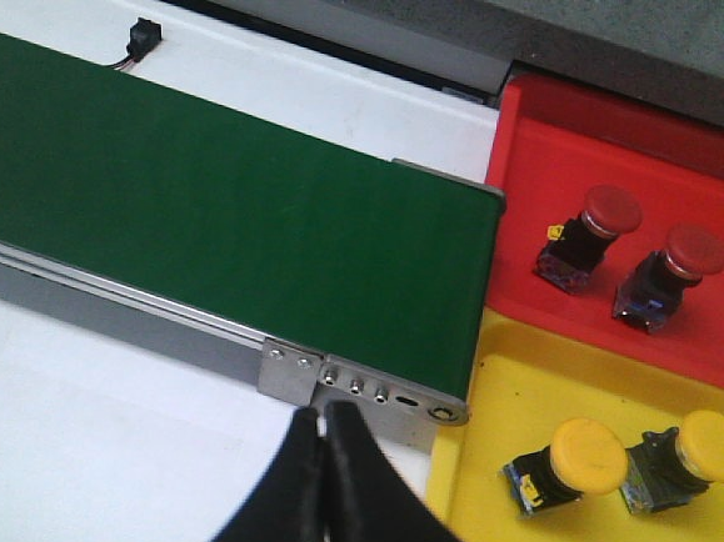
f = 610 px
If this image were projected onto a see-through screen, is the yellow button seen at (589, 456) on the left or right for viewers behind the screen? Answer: left
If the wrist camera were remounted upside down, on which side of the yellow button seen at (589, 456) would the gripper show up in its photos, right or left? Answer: right
